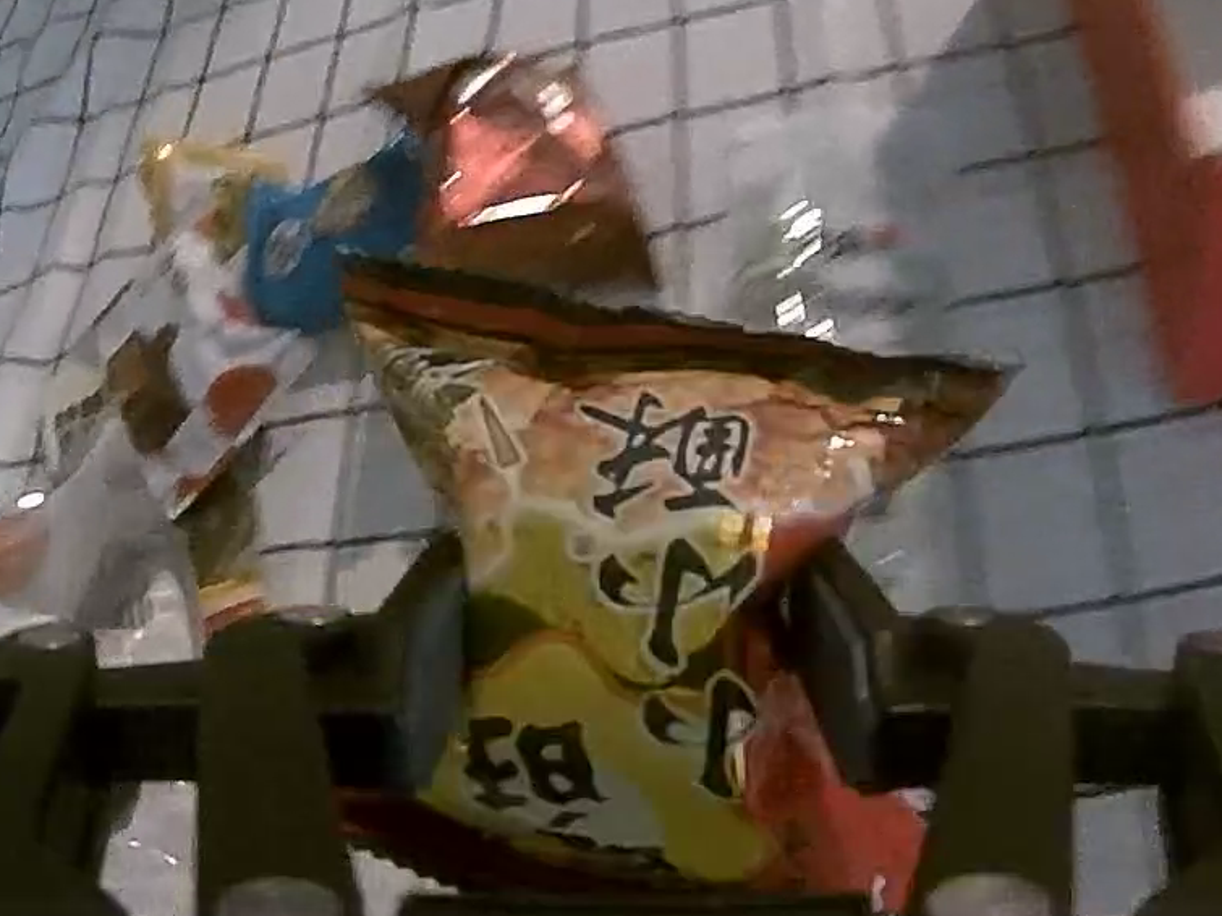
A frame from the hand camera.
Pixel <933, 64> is 0 cm above the tabletop.
